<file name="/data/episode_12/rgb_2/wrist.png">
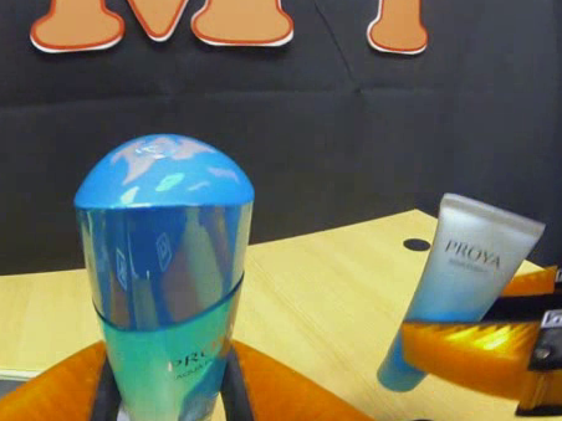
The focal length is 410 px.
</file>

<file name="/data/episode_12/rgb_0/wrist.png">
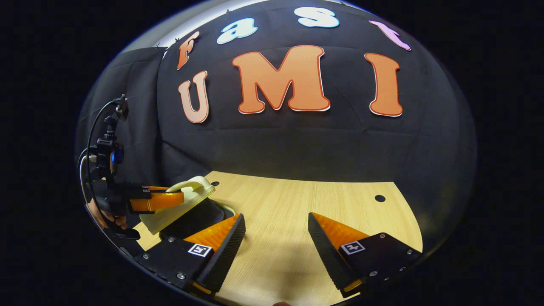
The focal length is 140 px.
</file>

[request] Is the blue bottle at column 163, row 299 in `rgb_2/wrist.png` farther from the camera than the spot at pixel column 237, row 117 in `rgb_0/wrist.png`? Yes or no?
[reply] No
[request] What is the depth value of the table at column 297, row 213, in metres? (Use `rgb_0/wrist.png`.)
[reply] About 0.493 m
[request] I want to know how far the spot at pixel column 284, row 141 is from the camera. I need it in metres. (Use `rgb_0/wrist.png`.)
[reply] About 0.582 m
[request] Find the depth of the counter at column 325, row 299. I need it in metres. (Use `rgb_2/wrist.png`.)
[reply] About 0.558 m
